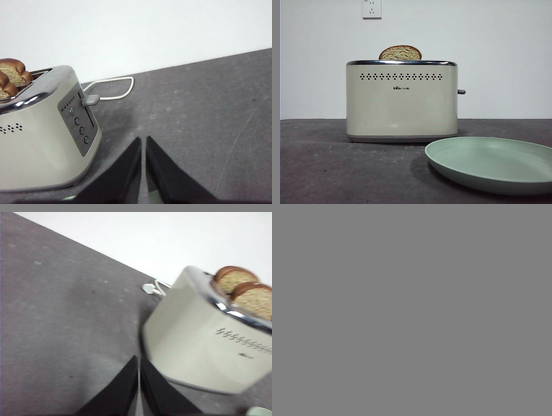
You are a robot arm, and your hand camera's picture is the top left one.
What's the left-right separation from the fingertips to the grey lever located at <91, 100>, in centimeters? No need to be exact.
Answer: 9 centimeters to the left or so.
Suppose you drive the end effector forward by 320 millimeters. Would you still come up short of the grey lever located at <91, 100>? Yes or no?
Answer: No
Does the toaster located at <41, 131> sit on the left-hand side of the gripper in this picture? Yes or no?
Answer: Yes
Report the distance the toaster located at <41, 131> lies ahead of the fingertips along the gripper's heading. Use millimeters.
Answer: Roughly 163 millimeters ahead of the tips.
